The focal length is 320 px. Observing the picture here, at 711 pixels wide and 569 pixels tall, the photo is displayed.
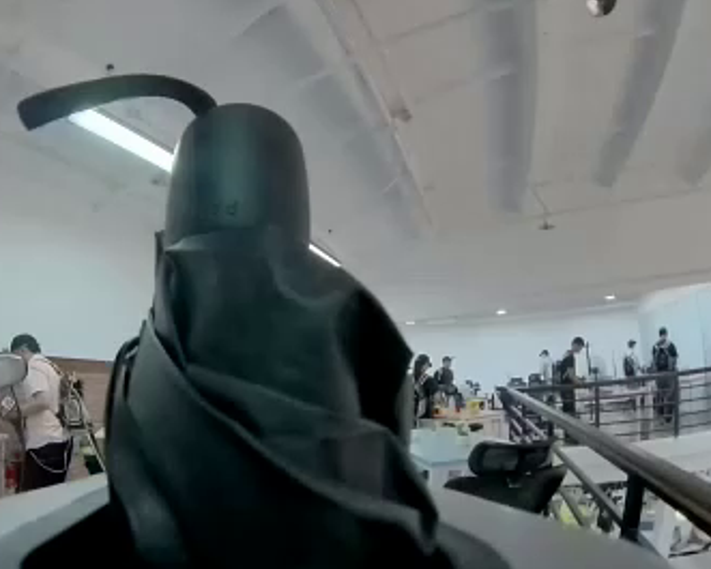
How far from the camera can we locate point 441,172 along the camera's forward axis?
12.556 feet

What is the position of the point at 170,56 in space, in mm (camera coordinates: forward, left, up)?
(1675, 1099, 1563)

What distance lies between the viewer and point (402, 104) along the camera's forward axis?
8.692 feet

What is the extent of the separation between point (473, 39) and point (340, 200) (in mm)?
2261

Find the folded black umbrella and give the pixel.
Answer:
(252, 394)

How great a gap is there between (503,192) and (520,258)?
3.219 ft

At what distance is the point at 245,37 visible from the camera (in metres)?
1.777

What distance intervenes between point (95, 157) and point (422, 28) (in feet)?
8.487

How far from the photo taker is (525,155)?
3.678m

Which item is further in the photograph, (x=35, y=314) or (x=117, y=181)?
(x=117, y=181)

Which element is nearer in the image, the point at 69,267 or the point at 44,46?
the point at 44,46

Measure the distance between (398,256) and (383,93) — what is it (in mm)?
3078

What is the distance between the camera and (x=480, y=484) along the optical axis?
105.0cm

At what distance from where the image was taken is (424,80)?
8.225 feet

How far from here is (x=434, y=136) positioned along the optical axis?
3.209 meters

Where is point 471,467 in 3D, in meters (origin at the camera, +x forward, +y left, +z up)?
(1.077, -0.435, -0.616)

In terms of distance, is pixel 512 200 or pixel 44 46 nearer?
pixel 44 46

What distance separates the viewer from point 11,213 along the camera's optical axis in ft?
5.545
